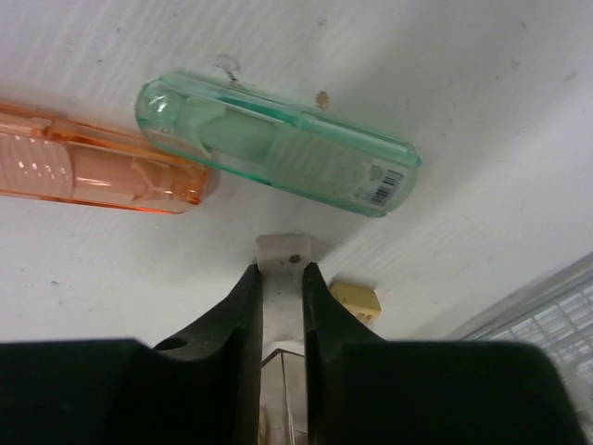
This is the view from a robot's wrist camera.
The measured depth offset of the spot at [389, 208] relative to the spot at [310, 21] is 2.6cm.
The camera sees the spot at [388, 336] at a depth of 19.6cm.
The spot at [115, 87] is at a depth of 9.9cm.
